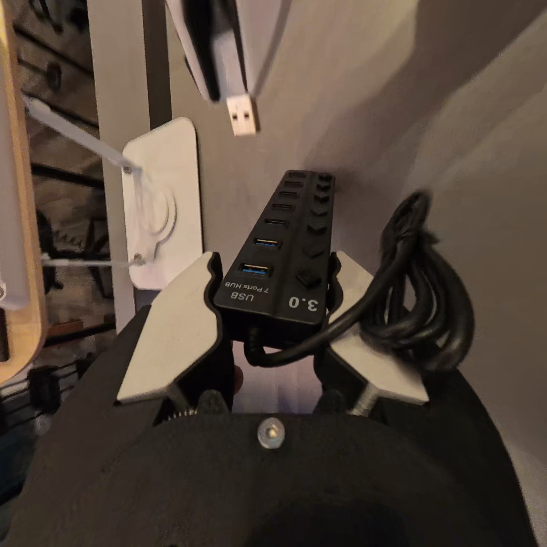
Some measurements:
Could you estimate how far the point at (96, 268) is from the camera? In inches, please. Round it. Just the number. 67
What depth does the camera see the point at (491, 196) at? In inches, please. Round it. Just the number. 7
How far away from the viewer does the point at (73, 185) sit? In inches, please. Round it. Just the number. 82
